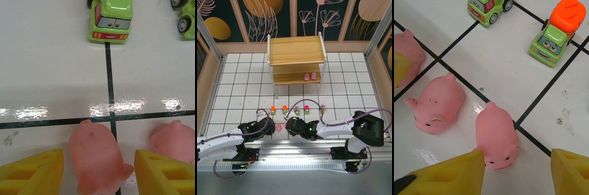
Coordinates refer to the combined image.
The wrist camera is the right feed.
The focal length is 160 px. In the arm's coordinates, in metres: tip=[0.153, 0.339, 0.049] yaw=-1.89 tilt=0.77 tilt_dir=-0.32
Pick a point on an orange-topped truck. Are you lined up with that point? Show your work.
Orange-topped truck: at (558, 34)
Where the gripper would land, going straight down: (517, 156)
Gap right in the picture ≈ 0.036 m
Gap up in the picture ≈ 0.092 m
Picture right, in the arm's axes = (cos(yaw), sin(yaw)) = (cos(-1.89), sin(-1.89)) = (-0.314, -0.949)
Picture up, in the arm's axes = (-sin(yaw), cos(yaw)) = (0.949, -0.314)
Move = gap right × picture right + gap up × picture up = 0.036 × (-0.314, -0.949) + 0.092 × (0.949, -0.314) = (0.076, -0.063) m
Goal = tip + move = (0.153, 0.339) + (0.076, -0.063) = (0.229, 0.276) m
Length of the move = √(0.076² + (-0.063)²) = 0.099 m
Lined up (within 0.02 m)? 0.099 ≥ 0.02, so no
